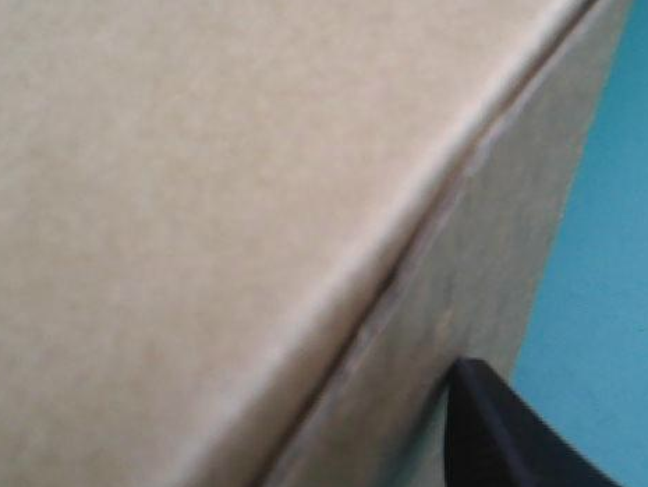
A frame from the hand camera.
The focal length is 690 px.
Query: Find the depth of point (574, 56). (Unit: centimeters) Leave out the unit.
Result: 9.2
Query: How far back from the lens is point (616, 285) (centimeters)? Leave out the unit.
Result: 24.5
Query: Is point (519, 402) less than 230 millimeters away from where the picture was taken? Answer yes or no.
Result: yes
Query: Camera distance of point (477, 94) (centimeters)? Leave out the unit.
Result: 7.7
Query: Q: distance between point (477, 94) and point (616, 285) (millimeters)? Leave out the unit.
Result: 191
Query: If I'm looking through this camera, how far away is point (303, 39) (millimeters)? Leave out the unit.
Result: 83
